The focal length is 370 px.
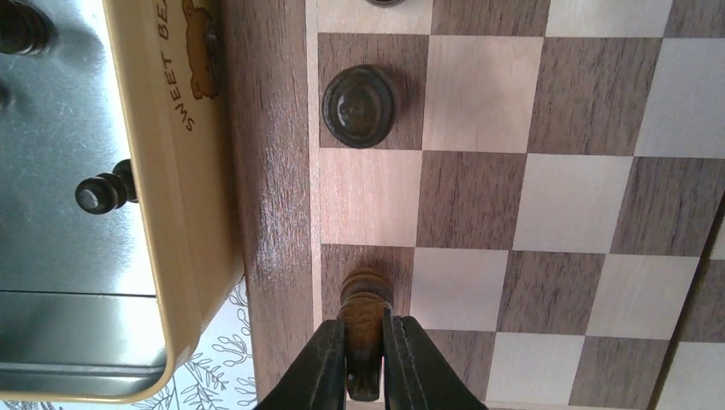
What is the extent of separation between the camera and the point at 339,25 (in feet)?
0.318

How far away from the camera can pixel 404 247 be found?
0.117 metres

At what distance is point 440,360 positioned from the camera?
0.224 feet

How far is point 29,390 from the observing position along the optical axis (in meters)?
0.101

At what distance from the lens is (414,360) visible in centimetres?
6.8

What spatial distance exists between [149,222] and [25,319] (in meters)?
0.131

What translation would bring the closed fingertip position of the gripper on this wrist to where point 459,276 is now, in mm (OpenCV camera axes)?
(29, -12, 24)

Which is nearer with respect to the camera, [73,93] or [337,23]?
[337,23]

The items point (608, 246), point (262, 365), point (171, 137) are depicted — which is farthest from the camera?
point (262, 365)

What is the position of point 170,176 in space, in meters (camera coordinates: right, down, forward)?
(-0.046, -0.008, 0.086)

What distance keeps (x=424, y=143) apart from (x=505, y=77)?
0.091 ft

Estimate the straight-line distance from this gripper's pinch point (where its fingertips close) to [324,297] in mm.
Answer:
33

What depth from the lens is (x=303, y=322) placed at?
128 mm

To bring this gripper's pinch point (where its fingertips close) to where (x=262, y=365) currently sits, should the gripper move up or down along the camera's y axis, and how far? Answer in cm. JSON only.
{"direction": "down", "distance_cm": 2.4}

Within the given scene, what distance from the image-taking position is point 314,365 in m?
0.067

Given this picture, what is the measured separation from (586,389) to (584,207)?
0.070 metres

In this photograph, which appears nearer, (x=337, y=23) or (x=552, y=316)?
(x=337, y=23)

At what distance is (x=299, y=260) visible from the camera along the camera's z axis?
12.0 centimetres

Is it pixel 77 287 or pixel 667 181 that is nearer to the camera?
pixel 667 181

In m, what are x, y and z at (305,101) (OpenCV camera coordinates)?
(-0.017, -0.030, 0.104)

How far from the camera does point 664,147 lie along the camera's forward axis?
0.102 m

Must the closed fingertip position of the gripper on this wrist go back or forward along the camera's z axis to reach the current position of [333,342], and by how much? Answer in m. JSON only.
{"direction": "back", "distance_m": 0.018}

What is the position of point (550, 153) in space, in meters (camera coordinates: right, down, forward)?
(0.053, -0.016, 0.105)

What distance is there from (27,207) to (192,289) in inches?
3.74

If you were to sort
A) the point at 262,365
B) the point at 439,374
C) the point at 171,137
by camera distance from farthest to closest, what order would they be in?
the point at 262,365 → the point at 171,137 → the point at 439,374

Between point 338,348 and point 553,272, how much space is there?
77 millimetres
